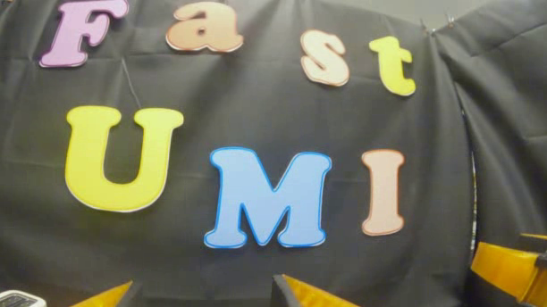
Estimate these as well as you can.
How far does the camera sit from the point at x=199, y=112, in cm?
79.4
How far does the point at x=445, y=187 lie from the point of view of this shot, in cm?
93.5
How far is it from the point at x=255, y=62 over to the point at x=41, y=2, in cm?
93.8
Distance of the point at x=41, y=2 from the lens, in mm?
712
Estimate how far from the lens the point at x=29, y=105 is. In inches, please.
25.3
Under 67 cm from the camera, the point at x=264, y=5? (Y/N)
N.
